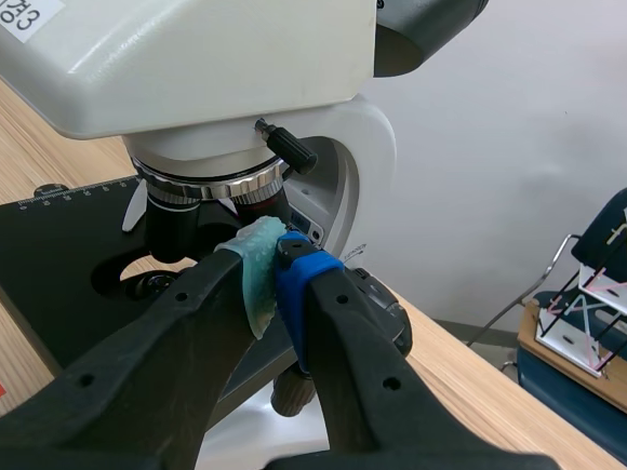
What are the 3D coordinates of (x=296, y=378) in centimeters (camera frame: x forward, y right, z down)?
(23.2, -0.9, 7.9)

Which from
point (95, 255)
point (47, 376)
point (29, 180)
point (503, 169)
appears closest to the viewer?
point (95, 255)

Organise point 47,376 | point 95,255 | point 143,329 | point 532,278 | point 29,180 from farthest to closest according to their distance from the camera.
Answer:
point 532,278 > point 29,180 > point 47,376 > point 95,255 > point 143,329

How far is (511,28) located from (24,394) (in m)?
1.120

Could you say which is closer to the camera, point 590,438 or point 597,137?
point 590,438

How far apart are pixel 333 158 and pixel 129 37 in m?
0.150

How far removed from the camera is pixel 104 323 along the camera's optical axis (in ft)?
0.527

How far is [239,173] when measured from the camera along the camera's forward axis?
0.507 feet

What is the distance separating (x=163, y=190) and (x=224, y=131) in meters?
0.037

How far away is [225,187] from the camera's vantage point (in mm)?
152

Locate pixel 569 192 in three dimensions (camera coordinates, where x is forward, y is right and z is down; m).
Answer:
(1.174, 0.717, -0.118)

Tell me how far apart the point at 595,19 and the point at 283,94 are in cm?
111.0

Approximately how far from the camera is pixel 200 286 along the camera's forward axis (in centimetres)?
9.4

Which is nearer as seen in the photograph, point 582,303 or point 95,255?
point 95,255

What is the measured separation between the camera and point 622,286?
0.955 metres

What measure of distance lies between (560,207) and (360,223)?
1172mm

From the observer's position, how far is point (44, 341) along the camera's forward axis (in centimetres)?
14.8

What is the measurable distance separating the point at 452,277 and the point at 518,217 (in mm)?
294

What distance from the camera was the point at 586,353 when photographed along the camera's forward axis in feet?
3.275

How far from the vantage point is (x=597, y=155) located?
1.103 m

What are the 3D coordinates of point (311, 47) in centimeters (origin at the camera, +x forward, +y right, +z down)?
(13.2, -0.1, -5.9)

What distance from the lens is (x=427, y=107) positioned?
1137 mm

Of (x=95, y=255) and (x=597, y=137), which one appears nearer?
(x=95, y=255)
